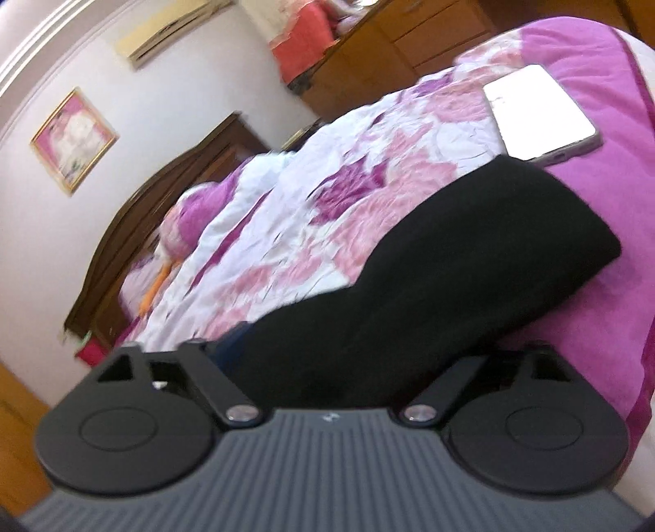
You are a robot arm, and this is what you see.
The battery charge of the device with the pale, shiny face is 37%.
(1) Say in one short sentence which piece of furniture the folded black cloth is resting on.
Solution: The folded black cloth is resting on the bed.
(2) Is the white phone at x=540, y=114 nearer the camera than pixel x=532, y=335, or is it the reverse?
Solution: Pixel x=532, y=335.
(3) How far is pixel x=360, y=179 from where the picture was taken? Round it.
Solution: Approx. 33 centimetres.
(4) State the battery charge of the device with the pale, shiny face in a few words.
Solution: 37% charge
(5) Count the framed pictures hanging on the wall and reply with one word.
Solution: One
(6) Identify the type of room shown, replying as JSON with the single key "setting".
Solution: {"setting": "bedroom"}
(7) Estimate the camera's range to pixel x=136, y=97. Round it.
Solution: Approx. 171 centimetres.
